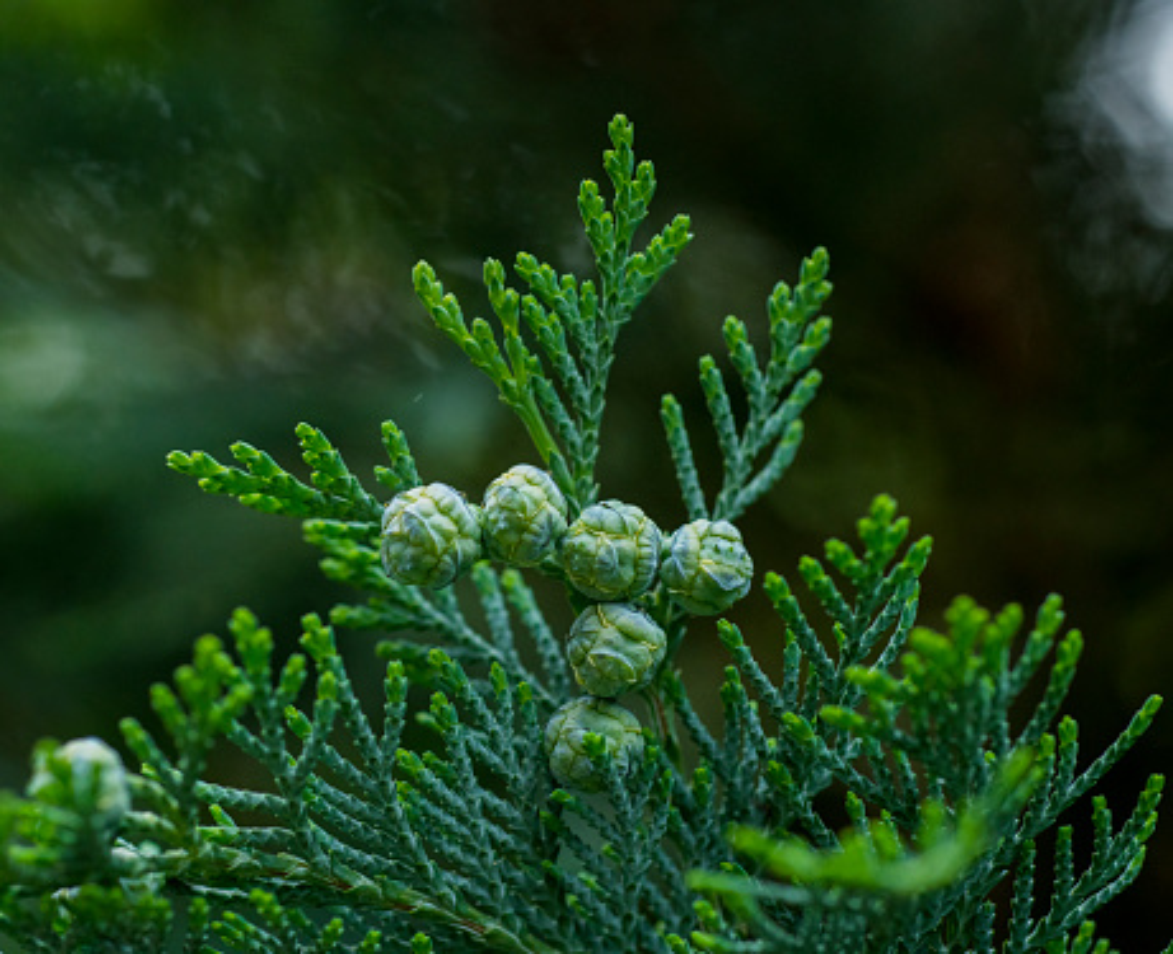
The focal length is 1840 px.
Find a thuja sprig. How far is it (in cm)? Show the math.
Pixel: (566, 319)
Edges: (530, 436), (632, 131)
Size in pixels = √((632 − 530)² + (436 − 131)²) = 322 px
True size ≈ 3.0 cm
Distance = focal length × true size / size in pixels = 1840 × 3.0 / 322 = 17.1 cm
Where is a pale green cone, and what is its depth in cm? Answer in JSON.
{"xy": [431, 535], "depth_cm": 15.5}
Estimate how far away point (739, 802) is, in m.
0.17
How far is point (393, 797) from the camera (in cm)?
15.8
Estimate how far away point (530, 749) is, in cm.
16.6
